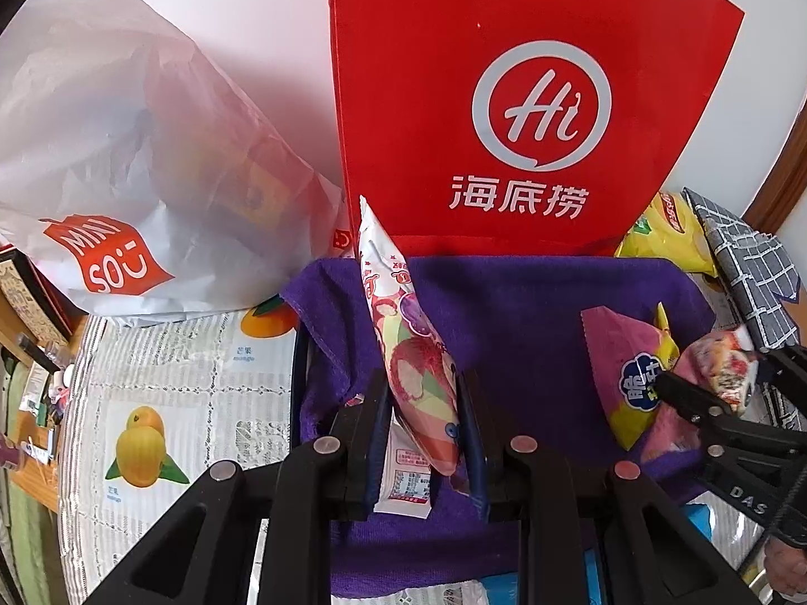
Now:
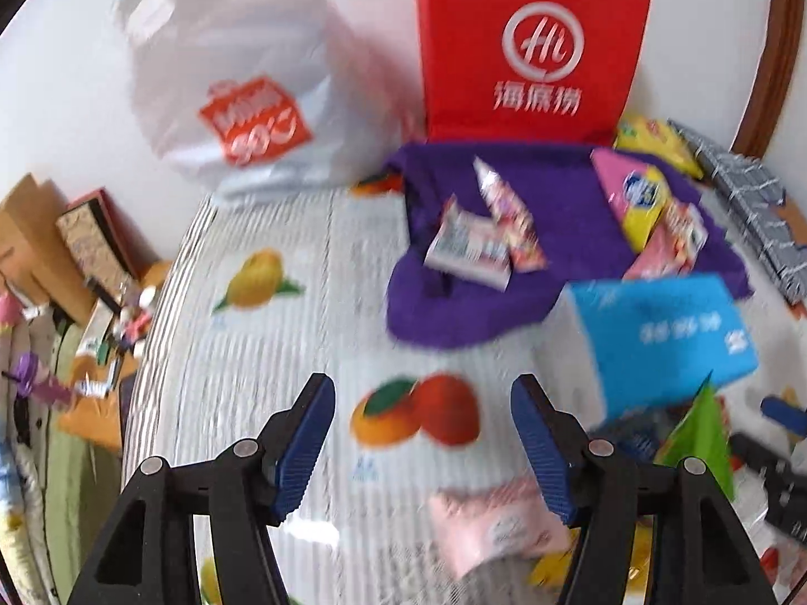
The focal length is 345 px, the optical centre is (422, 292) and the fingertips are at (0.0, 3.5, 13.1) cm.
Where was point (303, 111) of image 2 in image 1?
[147, 245]
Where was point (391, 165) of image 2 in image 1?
[288, 300]
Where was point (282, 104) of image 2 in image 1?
[123, 234]
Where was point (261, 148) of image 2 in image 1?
[118, 281]
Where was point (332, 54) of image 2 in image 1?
[165, 161]
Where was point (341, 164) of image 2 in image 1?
[224, 296]
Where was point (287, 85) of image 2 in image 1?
[116, 216]
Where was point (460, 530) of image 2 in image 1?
out of view
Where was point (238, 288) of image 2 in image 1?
[125, 455]
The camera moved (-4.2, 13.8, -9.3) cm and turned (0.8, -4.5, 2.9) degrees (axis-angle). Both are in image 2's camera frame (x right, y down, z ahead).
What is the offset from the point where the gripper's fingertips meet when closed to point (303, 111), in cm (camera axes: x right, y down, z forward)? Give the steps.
Same point in image 1: (147, 245)
Lens distortion: too large to triangulate
Depth ≈ 25.4 cm
Right of the camera ≈ -10.3 cm
Down from the camera ≈ -15.6 cm
Offset = (right, down, depth) - fingertips = (-10.3, -15.6, 25.4) - (0.0, 3.5, 13.1) = (-10.3, -19.1, 12.3) cm
Is that point where the fingertips would close? no
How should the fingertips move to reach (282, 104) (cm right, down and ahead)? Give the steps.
Same point in image 1: (123, 234)
Lens distortion: too large to triangulate
Depth ≈ 24.7 cm
Right of the camera ≈ -12.1 cm
Down from the camera ≈ -16.2 cm
Offset = (right, down, depth) - fingertips = (-12.1, -16.2, 24.7) - (0.0, 3.5, 13.1) = (-12.1, -19.7, 11.6) cm
Is that point where the fingertips would close? no
